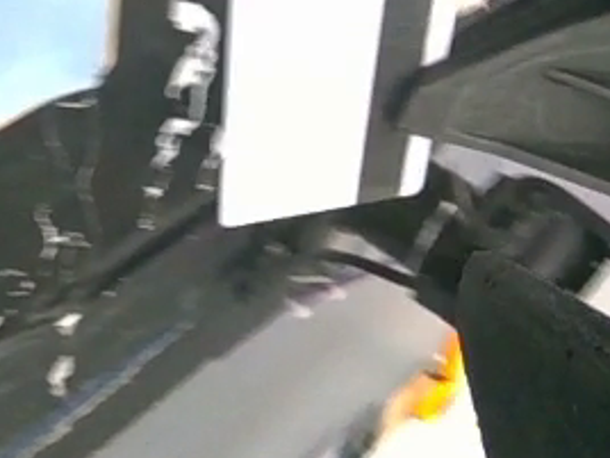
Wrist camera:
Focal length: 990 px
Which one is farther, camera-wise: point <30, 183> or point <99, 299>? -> point <99, 299>
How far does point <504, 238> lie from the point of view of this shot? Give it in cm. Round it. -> 53 centimeters
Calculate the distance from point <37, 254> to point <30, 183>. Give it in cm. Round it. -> 4 centimeters
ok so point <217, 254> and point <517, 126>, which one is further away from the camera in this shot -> point <217, 254>
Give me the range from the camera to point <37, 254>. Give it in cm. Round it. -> 39 centimeters
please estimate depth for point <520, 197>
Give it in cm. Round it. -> 55 centimeters
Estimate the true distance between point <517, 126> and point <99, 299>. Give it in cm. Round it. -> 26 centimeters
